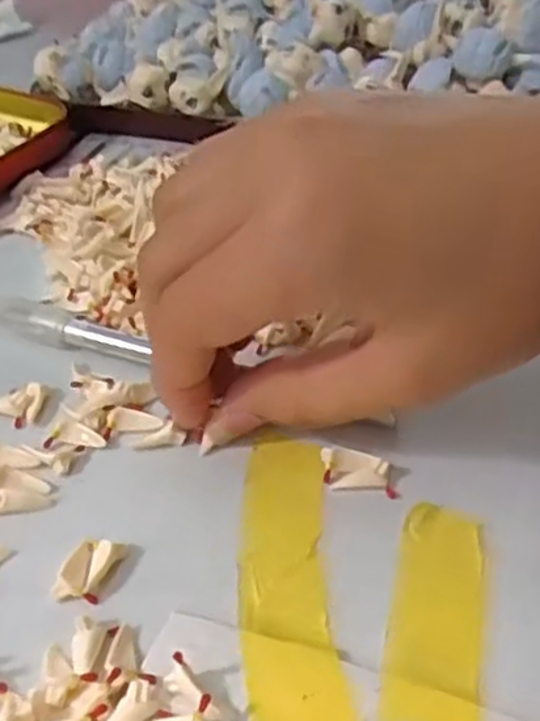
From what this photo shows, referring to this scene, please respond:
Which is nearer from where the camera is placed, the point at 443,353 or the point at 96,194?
the point at 443,353

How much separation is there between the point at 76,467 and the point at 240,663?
75 mm

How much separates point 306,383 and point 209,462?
3.9 cm

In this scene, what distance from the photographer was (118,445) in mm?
227

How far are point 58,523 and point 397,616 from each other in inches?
3.37

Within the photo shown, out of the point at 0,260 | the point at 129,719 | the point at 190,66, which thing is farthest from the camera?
the point at 190,66

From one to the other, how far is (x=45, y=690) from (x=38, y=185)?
0.228 meters

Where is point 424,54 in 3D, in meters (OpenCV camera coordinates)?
(0.068, -0.135, 0.384)

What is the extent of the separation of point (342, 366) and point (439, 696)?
74mm

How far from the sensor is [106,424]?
0.230m

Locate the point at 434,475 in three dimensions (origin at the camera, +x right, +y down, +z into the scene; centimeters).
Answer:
(4.3, 3.1, 22.1)

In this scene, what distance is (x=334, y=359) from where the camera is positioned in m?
0.196

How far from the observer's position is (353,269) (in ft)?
0.558

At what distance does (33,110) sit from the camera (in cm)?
38.9

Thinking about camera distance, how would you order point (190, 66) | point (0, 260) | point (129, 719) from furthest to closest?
point (190, 66), point (0, 260), point (129, 719)

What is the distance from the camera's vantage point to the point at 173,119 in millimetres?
382

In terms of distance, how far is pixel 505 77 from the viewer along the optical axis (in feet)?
1.232

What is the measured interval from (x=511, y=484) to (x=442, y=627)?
0.052 m

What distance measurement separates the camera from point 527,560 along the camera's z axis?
199mm

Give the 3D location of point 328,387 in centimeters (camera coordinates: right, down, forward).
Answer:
(1.4, 0.7, 20.0)

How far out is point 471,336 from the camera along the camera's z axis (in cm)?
18.2

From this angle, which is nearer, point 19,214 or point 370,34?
point 19,214

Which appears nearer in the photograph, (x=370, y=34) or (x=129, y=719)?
(x=129, y=719)
